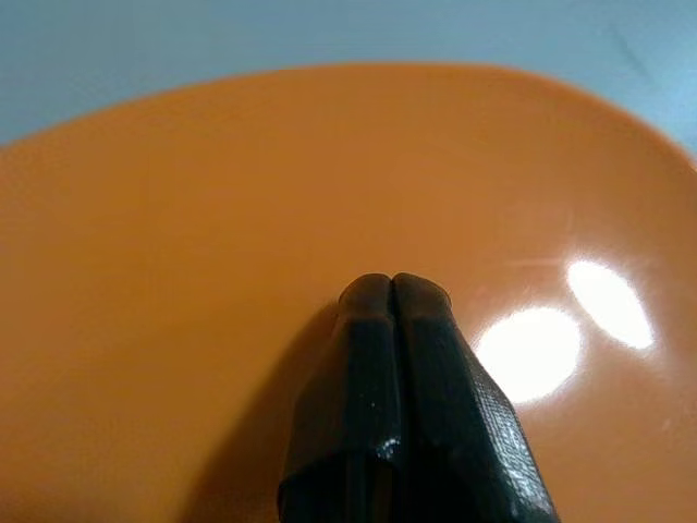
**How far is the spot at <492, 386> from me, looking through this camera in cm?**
~6.5 cm

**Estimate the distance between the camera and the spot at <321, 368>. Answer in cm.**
~6.8 cm

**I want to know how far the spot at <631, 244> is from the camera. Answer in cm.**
~12.2 cm

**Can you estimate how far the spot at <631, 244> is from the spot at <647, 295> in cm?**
~1.5 cm

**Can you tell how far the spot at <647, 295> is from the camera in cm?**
~11.7 cm

